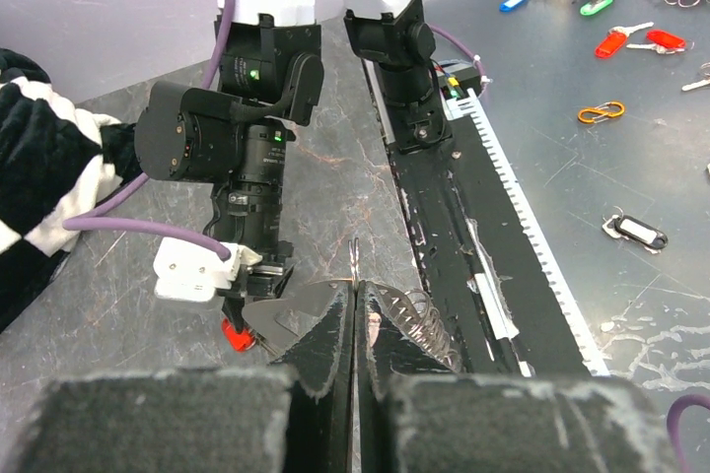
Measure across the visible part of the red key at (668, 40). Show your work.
Actual size ≈ 4.7 cm
Endpoints: (647, 32), (684, 47)
Apparent size = √((684 − 647)² + (47 − 32)²) = 40 px
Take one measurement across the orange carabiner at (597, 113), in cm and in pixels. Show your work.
Actual size ≈ 5.4 cm
Endpoints: (578, 119), (624, 106)
Apparent size = √((624 − 578)² + (119 − 106)²) = 48 px
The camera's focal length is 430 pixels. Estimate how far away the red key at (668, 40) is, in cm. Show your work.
Distance = focal length × actual size / apparent size = 430 × 4.7 / 40 = 50.5 cm
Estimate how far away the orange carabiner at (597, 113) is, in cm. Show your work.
Distance = focal length × actual size / apparent size = 430 × 5.4 / 48 = 48.4 cm
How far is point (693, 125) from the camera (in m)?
0.459
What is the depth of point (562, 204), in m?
0.447
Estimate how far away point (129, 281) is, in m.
0.534
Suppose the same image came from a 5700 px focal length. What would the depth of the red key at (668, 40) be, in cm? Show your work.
Distance = focal length × actual size / apparent size = 5700 × 4.7 / 40 = 669.8 cm
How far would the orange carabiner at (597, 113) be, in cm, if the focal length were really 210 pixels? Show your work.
Distance = focal length × actual size / apparent size = 210 × 5.4 / 48 = 23.6 cm
